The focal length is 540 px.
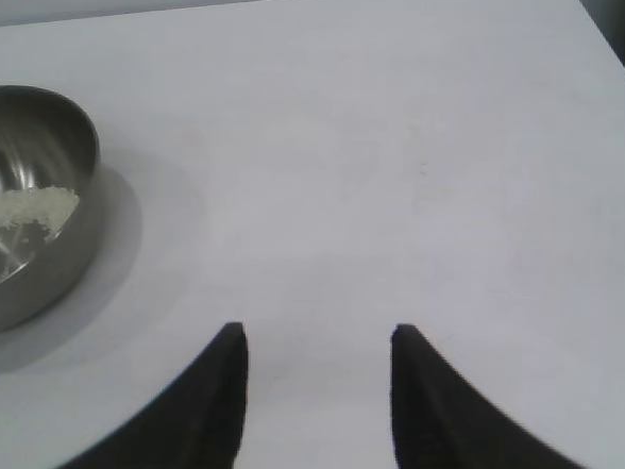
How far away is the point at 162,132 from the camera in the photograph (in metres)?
0.504

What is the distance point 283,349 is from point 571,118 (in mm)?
309

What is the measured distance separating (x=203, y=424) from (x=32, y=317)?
0.358m

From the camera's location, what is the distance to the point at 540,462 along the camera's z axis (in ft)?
0.237

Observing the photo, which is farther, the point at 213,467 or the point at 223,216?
the point at 223,216

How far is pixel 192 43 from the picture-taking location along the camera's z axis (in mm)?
592

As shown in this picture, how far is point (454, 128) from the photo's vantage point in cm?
46.4

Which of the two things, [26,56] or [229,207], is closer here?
[229,207]

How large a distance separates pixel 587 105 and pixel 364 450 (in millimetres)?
344

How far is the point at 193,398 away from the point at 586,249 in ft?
1.162

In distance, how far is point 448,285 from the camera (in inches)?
14.55

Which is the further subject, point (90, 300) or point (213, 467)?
point (90, 300)

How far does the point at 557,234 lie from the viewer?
1.264 ft

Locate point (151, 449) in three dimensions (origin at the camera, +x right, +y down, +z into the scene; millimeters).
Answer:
(-21, 29, 74)

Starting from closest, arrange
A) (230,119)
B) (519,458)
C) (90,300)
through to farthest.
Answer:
1. (519,458)
2. (90,300)
3. (230,119)

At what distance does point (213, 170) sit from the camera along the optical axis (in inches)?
18.28

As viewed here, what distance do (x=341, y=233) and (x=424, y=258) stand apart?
0.064 metres

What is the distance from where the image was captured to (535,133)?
44.9cm

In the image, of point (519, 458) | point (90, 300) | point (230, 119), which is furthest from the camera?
point (230, 119)

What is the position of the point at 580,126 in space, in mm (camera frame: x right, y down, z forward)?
(221, -90, 448)

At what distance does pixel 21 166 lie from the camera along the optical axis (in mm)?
456

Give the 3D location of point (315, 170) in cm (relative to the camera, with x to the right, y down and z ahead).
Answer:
(0.2, -5.3, 45.1)

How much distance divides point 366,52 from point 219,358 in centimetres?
49.6
